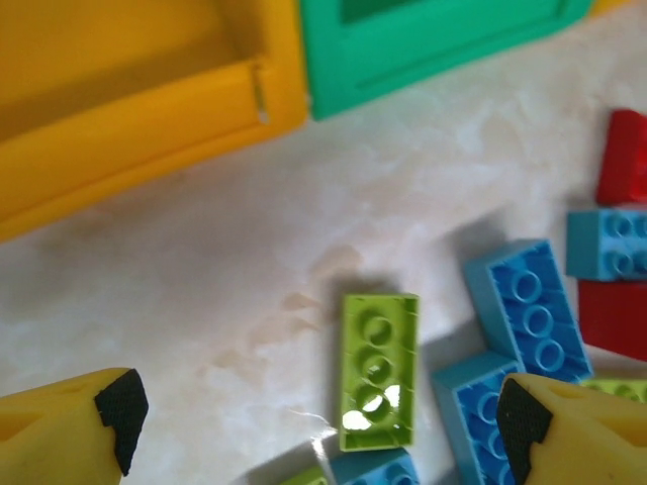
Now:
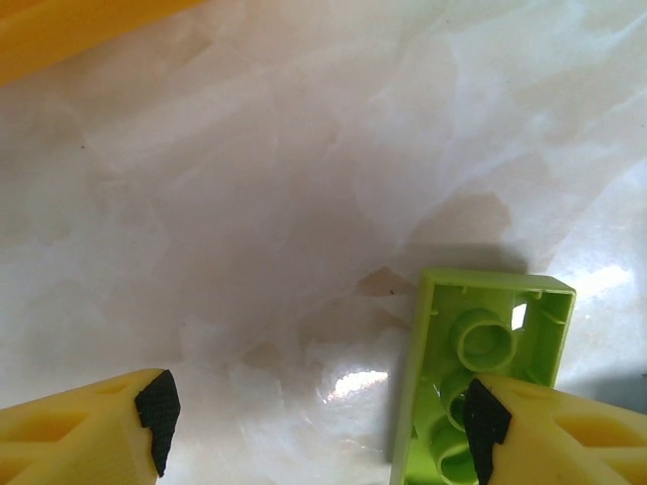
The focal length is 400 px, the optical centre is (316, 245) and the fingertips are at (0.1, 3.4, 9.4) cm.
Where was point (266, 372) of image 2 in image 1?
[230, 370]
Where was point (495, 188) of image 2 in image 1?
[349, 242]
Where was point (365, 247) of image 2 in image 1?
[284, 281]
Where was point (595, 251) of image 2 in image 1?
[409, 270]
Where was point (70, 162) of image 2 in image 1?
[99, 246]
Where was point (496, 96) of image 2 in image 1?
[343, 195]
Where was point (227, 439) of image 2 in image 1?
[207, 424]
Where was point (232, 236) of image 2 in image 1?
[203, 284]
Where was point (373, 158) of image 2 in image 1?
[282, 231]
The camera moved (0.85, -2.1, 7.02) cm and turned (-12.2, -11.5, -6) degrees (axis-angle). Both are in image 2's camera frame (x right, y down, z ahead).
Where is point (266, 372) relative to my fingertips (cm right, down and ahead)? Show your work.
Match in image 1: (230, 370)
Lens distortion: small
Corrected for the turn = (230, 370) rotated by (12.2, 11.5, 6) degrees = (306, 274)
Parallax in y = 274 − 372 = -98 px
Pixels from centre = 274 − 245 = 29 px
Depth = (focal length × move down − pixels from centre × move ahead) / parallax = (400 × (-2.1) − 29 × 7.02) / (-98) = (-840 − 203.58) / (-98) = -1043.58 / (-98) = 10.6 cm
Right of the camera = (x − centre x) × depth / focal length = (266 − 316) × 10.6 / 400 = -1.3 cm
Down from the camera = (y − centre y) × depth / focal length = (372 − 245) × 10.6 / 400 = 3.4 cm
Offset = (right, down, depth) − fingertips = (-1.3, 3.4, 10.6) − (0.1, 3.4, 9.4) = (-1.4, 0.0, 1.2) cm
Between the fingers? maybe
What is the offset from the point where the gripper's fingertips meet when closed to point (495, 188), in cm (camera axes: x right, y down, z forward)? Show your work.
Match in image 1: (349, 242)
Lens distortion: small
Corrected for the turn = (349, 242) rotated by (12.2, 11.5, 6) degrees = (439, 162)
Parallax in x = 439 − 495 = -56 px
Pixels from centre = 439 − 316 = 123 px
Depth = (focal length × move right − pixels from centre × move ahead) / parallax = (400 × 0.85 − 123 × 7.02) / (-56) = (340 − 863.46) / (-56) = -523.46 / (-56) = 9.3 cm
Right of the camera = (x − centre x) × depth / focal length = (495 − 316) × 9.3 / 400 = 4.2 cm
Down from the camera = (y − centre y) × depth / focal length = (188 − 245) × 9.3 / 400 = -1.3 cm
Offset = (right, down, depth) − fingertips = (4.2, -1.3, 9.3) − (0.1, 3.4, 9.4) = (4.1, -4.7, -0.1) cm
Between the fingers? no
